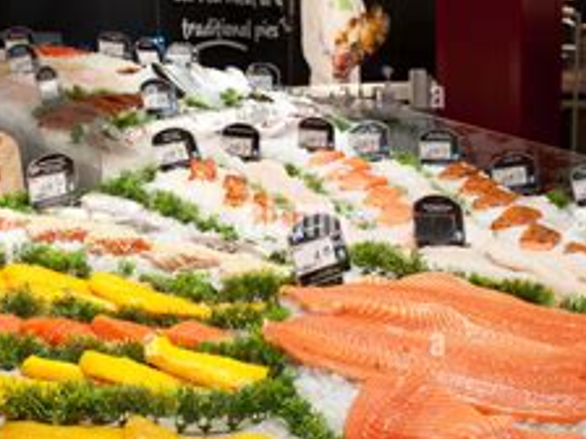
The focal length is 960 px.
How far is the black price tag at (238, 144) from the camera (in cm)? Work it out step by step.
Opposite edges: (221, 141), (260, 141)
Physical span ≈ 14.7 cm
Span in pixels = 260 - 221 = 39 px
Distance = focal length · physical span / span in pixels = 960 · 14.7 / 39 = 361.8 cm
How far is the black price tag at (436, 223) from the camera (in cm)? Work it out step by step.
Opposite edges: (439, 194), (439, 246)
Physical span ≈ 15.4 cm
Span in pixels = 246 - 194 = 52 px
Distance = focal length · physical span / span in pixels = 960 · 15.4 / 52 = 284.3 cm
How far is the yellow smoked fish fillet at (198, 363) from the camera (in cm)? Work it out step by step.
Opposite edges: (142, 344), (263, 380)
Physical span ≈ 25.0 cm
Span in pixels = √((263 - 142)² + (380 - 344)²) = 126 px
Distance = focal length · physical span / span in pixels = 960 · 25.0 / 126 = 190.5 cm
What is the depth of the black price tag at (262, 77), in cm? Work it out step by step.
Opposite edges: (246, 77), (279, 77)
Physical span ≈ 17.5 cm
Span in pixels = 279 - 246 = 33 px
Distance = focal length · physical span / span in pixels = 960 · 17.5 / 33 = 509.1 cm
